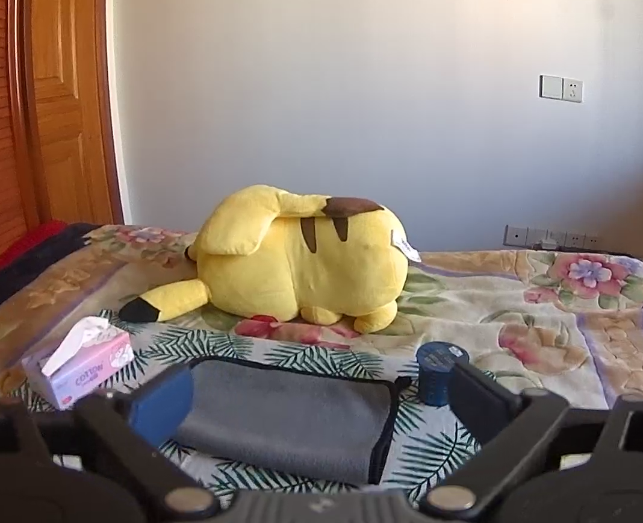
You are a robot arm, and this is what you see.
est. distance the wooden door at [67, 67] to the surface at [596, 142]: 2.2 m
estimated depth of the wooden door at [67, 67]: 1.5 m
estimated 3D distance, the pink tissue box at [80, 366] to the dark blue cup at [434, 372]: 0.5 m
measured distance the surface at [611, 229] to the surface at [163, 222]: 2.0 m
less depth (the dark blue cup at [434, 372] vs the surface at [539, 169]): The dark blue cup at [434, 372]
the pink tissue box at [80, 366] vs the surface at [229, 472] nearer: The surface at [229, 472]
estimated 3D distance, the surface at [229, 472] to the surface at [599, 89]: 1.7 m
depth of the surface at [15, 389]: 0.5 m
